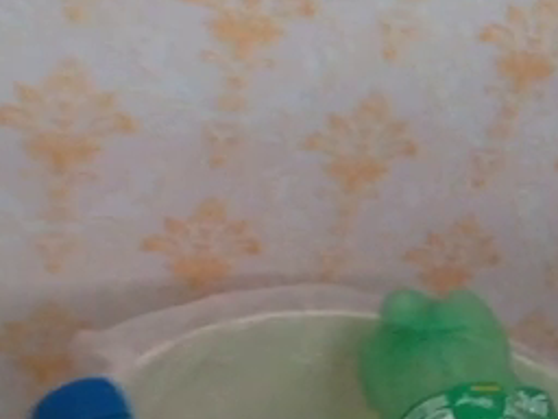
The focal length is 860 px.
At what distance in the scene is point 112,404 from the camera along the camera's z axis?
0.258 meters

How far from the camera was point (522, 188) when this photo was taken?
1.520ft

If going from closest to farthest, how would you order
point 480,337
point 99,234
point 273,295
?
point 480,337 → point 273,295 → point 99,234

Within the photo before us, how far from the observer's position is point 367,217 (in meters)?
0.446

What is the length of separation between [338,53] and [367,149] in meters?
0.053

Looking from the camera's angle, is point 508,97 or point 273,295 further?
point 508,97

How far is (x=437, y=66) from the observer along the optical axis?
1.351 feet

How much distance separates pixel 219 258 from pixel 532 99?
0.575 feet

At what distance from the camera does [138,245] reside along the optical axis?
0.418 metres

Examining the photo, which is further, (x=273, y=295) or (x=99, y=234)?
(x=99, y=234)

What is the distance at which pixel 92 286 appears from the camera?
1.385 ft

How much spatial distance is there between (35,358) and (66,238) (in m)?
0.074

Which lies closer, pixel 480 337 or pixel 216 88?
pixel 480 337

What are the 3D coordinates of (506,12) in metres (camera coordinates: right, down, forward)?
(0.105, -0.090, 0.407)

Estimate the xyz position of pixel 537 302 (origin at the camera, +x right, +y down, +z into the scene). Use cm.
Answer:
(15.4, 5.6, 51.0)

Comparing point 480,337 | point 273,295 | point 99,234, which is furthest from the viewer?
point 99,234

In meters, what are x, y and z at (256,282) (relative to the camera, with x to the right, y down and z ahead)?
(-0.012, 0.039, 0.448)

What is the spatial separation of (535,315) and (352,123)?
7.40 inches

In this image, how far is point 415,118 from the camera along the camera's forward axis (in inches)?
16.64

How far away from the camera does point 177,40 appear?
1.220ft

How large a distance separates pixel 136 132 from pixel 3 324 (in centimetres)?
12.1

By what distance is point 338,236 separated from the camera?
448 mm

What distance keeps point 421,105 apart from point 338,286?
0.108m
